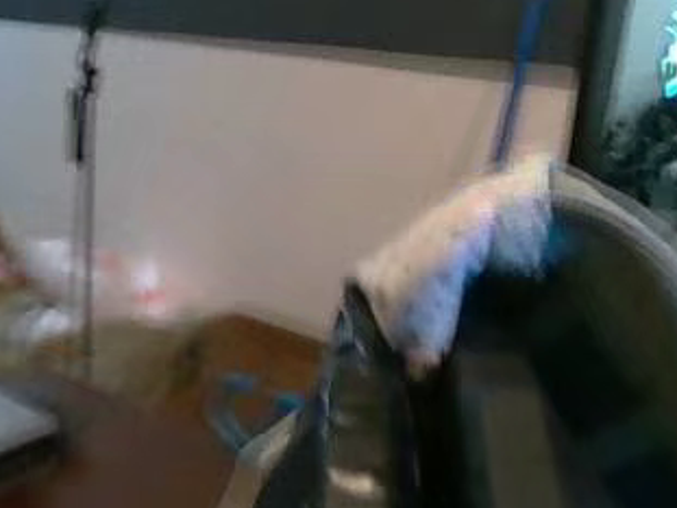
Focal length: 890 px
Q1. Is the separation between point [360, 306] and the camera under 18 centimeters? (yes/no)
A1. yes

Q2. What depth does the camera see point [473, 382] at, in centimetres?
A2. I'd say 7.8 centimeters.

Q3. Tell me the distance from the camera to point [521, 301]. In centimetres, please.
A3. It's about 9.2 centimeters away.

Q4. I'd like the distance from the camera to point [667, 267]. In centimetres, please.
A4. Approximately 9.2 centimeters.

